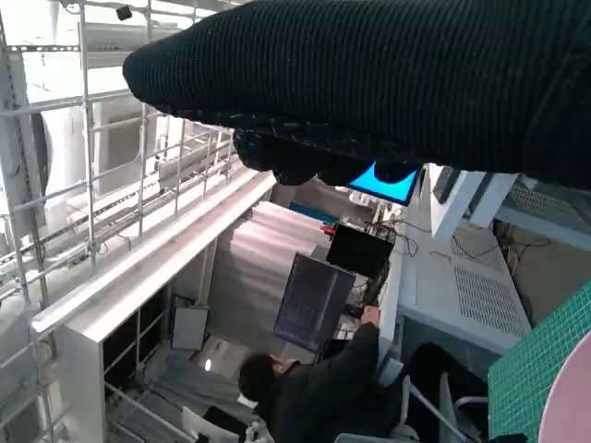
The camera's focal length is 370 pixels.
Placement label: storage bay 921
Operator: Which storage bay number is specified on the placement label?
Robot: The placement label specifies storage bay 921.
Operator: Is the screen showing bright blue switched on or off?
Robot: Switched on.
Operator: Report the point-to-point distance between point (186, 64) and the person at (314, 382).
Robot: 127.1 cm
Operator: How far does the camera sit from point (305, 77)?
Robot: 6.3 cm
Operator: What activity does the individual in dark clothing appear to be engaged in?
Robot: The individual appears to be working at a desk with screens and other equipment.
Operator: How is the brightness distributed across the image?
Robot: The upper left area is very bright and washed out, while other parts of the image are much darker.
